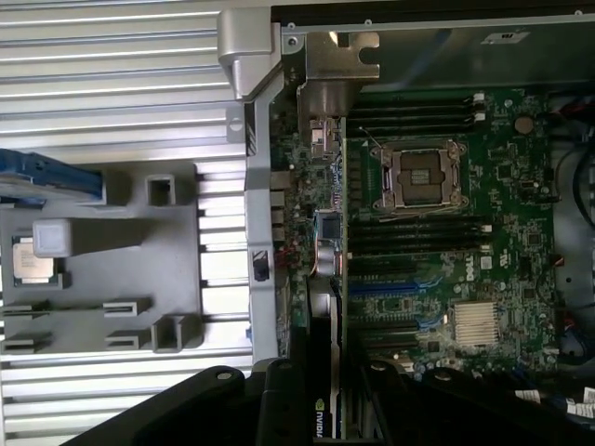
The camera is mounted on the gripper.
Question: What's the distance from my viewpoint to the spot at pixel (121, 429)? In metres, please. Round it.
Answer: 0.08 metres

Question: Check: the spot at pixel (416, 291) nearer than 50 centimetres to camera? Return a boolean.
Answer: true

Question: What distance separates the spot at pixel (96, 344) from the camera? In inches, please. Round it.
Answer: 16 inches

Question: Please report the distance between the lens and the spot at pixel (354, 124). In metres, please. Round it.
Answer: 0.38 metres

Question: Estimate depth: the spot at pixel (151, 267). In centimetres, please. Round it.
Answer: 40 centimetres

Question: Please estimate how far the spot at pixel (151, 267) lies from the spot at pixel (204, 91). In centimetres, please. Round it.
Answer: 20 centimetres

